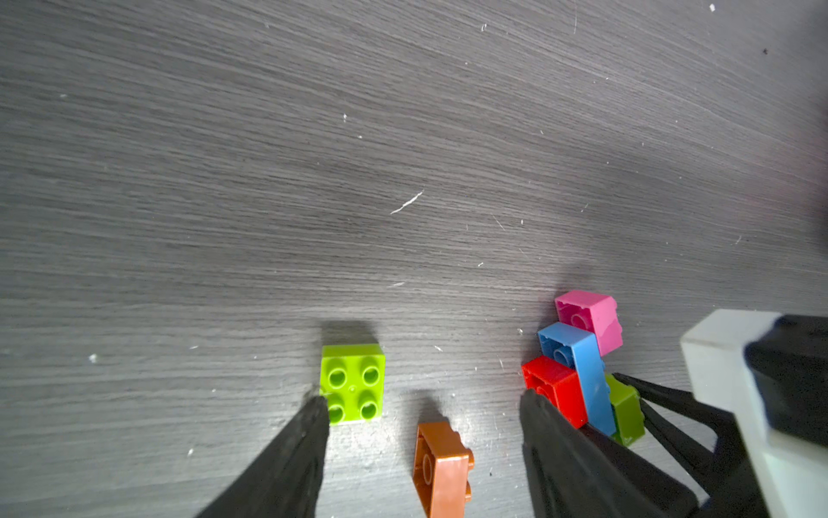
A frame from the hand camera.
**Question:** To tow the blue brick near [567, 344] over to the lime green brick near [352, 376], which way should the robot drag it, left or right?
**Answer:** Left.

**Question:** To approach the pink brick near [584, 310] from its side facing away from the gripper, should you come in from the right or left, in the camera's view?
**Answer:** Right.

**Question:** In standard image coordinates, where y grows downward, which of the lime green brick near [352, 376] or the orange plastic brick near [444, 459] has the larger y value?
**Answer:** The orange plastic brick.

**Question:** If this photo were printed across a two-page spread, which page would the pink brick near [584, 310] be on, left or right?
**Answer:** Right.

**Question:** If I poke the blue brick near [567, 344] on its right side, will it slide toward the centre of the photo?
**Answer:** Yes.

